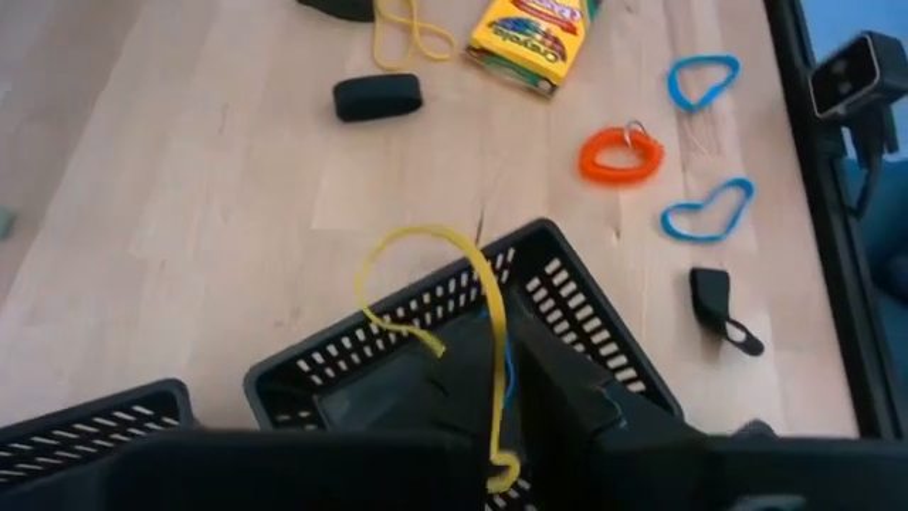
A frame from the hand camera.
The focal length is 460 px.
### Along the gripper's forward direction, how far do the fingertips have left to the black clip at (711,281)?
about 0.157 meters

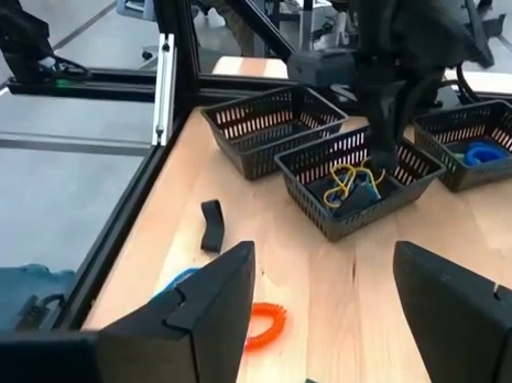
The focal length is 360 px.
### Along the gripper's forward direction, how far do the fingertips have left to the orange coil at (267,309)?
about 0.161 meters

